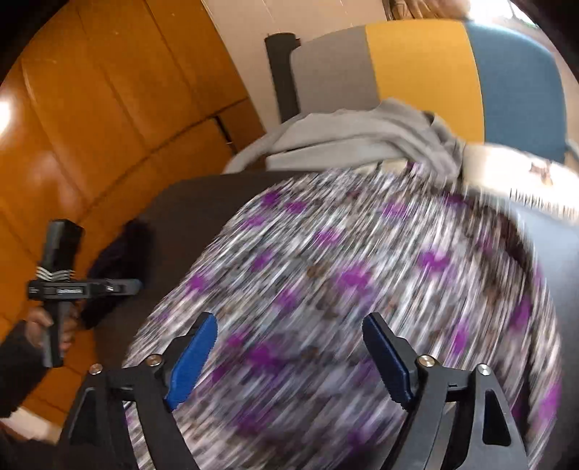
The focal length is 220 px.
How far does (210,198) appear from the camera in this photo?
51.0 cm

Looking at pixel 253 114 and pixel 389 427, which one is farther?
pixel 253 114

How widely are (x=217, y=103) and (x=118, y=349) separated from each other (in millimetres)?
1284

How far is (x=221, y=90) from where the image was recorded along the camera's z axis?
1016mm

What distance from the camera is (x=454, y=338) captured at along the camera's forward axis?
0.14 meters

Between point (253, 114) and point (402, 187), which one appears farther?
point (253, 114)

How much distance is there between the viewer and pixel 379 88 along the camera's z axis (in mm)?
564

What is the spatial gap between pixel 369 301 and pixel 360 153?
463 mm

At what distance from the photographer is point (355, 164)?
1.727 ft

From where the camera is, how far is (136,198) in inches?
34.14

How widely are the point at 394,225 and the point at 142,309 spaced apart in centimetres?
40.4

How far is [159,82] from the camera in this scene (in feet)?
2.43

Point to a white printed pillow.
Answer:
(524, 177)

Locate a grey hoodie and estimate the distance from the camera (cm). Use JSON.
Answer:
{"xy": [355, 137], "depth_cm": 55.1}

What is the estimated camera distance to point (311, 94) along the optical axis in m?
0.75

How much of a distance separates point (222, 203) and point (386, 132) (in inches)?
18.39

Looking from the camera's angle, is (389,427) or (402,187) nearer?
(389,427)

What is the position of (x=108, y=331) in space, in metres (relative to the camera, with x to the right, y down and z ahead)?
(-0.355, 0.152, 0.313)

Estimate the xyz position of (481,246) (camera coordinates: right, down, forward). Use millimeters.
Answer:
(211, -9, 180)
